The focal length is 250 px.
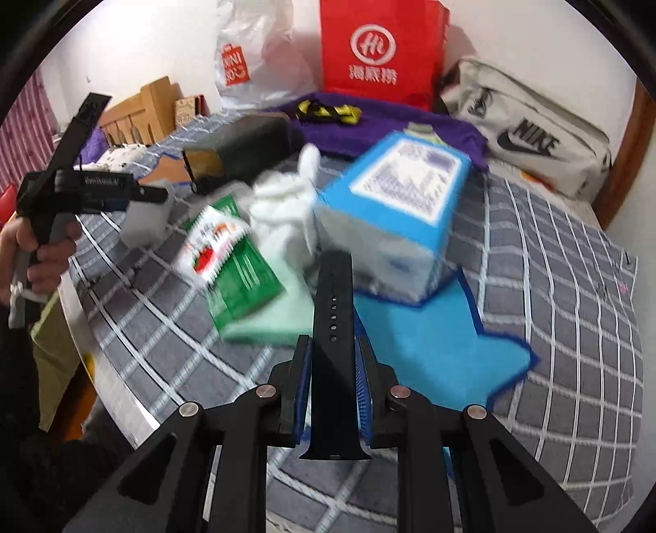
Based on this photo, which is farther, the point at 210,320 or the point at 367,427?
the point at 210,320

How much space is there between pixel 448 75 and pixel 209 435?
0.609 meters

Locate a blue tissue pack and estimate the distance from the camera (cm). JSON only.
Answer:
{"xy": [394, 205], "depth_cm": 15.9}

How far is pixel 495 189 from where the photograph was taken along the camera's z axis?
0.885 ft

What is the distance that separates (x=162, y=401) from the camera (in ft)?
0.425

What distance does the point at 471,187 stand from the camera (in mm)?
276

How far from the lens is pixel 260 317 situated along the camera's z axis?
0.526 ft

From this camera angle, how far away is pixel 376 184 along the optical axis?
0.567 ft

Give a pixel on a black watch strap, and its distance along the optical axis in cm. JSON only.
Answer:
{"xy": [333, 349], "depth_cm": 11.7}

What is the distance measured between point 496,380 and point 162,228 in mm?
334

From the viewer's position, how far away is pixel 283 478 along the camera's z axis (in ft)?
0.358

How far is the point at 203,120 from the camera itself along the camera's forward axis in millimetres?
443

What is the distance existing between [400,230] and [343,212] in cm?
3.8

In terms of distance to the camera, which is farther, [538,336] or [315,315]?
[538,336]

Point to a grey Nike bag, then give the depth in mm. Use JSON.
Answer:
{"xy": [525, 135], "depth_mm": 281}

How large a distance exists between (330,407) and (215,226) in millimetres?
169

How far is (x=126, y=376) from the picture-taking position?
5.33 inches

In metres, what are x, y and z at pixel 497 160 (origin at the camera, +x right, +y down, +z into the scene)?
(0.293, -0.211, 0.345)

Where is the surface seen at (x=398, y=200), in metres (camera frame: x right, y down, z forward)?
(0.044, -0.053, 0.161)
